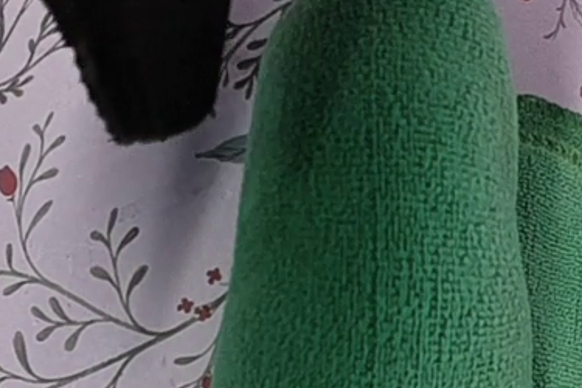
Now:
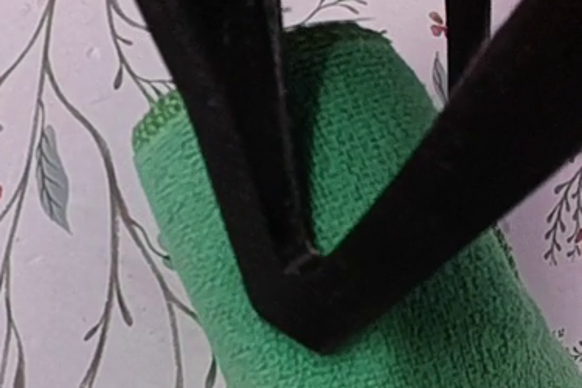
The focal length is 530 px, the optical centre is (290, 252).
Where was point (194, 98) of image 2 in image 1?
moved
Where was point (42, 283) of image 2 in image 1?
out of view
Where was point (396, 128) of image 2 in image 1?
moved
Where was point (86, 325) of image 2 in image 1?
out of view
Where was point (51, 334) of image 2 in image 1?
out of view
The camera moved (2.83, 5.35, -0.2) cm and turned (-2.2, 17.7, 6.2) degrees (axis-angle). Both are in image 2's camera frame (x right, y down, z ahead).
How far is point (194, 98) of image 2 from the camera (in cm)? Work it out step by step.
Match in image 1: it moved, so can't triangulate
Depth ≈ 6.0 cm
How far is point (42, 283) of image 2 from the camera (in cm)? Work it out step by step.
Match in image 1: out of view, so can't triangulate
Depth ≈ 11.9 cm
